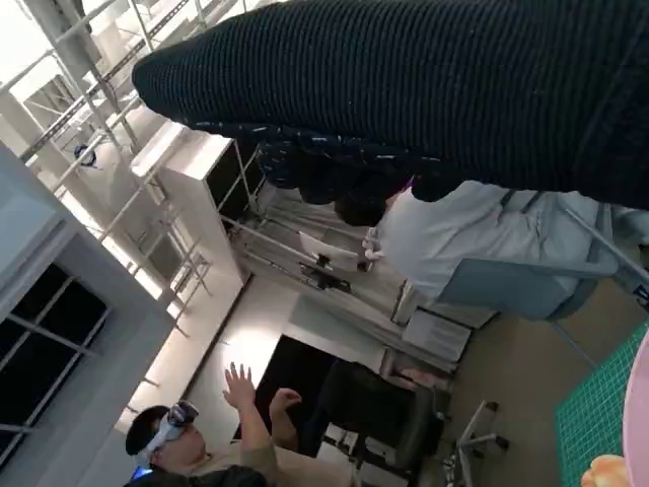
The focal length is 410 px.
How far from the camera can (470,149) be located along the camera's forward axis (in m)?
0.074

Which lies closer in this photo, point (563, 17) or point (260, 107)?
point (563, 17)

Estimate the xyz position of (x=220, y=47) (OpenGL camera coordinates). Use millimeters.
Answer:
(-22, 42, -87)

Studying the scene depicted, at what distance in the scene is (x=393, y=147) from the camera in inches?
3.15

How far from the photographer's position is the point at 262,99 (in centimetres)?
8.5

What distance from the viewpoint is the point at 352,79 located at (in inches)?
3.01

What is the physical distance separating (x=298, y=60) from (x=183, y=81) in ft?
0.095

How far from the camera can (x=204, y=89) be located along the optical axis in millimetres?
89

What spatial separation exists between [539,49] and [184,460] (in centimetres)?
138.9

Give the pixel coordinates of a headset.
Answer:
[182,414]

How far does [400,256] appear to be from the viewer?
121.4 cm

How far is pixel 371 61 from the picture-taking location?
7.5 centimetres

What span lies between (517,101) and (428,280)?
1172 mm

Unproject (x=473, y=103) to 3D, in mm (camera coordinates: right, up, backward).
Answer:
(26, 24, -70)

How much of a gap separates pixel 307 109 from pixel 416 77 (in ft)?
0.073

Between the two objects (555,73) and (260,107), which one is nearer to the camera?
(555,73)

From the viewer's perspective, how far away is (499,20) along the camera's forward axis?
66mm
